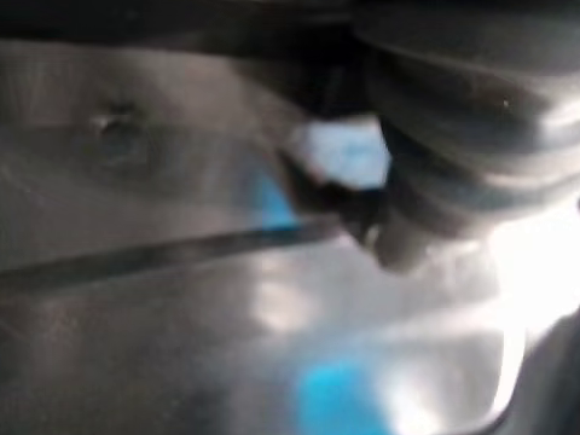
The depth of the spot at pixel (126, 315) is 92 mm.
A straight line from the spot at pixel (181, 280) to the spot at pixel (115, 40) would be 60 mm long.
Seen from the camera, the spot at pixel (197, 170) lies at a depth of 98 mm.
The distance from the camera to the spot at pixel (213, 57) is 92 mm.
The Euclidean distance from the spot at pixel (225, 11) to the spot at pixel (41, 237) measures 67 mm.
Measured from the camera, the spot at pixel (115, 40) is 81 mm away.
